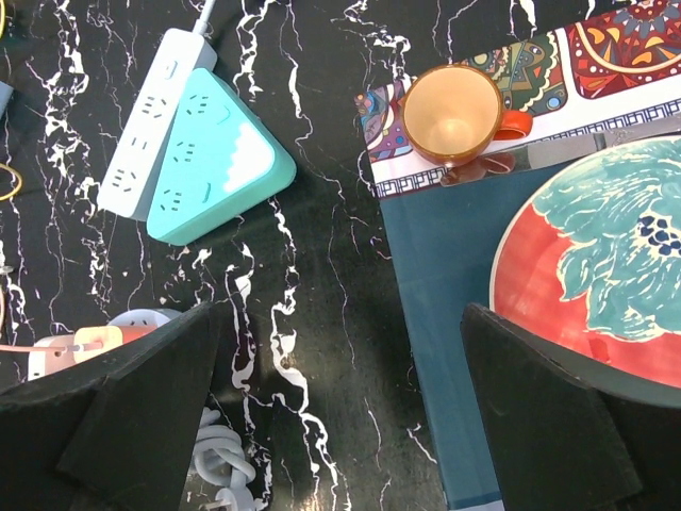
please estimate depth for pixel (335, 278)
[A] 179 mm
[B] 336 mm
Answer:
[B] 336 mm
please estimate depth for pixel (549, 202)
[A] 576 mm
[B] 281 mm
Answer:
[B] 281 mm
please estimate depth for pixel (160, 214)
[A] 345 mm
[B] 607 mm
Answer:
[A] 345 mm
